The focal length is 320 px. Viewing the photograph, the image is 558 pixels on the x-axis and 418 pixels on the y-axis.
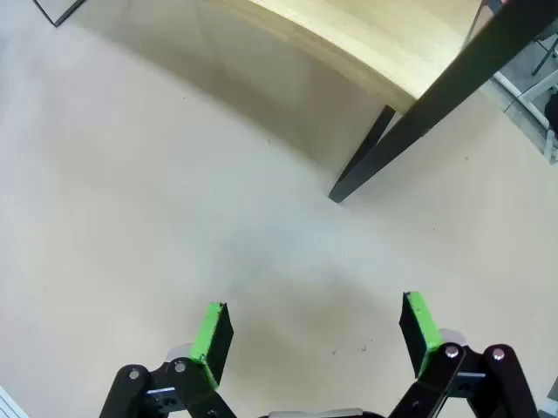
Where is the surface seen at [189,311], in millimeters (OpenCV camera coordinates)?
(-63, 70, 227)

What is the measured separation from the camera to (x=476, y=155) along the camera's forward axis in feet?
0.791

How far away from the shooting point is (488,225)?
0.772 ft

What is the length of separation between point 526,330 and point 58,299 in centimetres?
43.6

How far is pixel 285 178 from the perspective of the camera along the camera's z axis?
0.236 metres

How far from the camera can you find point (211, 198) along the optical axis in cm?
23.4

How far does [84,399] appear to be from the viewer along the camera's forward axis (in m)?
0.218

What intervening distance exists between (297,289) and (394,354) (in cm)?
9.7

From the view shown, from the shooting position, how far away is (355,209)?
0.771 feet

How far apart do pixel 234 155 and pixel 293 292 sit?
0.112 meters

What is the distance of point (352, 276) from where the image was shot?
0.755ft

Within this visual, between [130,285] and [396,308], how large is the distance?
0.208 m

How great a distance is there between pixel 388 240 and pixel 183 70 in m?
0.218

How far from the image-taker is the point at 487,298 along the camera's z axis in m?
0.229

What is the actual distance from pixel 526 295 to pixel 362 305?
17.5cm

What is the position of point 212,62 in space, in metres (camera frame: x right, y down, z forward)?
(-0.052, -0.132, 0.245)

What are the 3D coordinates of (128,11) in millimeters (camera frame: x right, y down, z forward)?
(-147, -210, 250)

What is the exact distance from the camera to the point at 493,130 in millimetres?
244
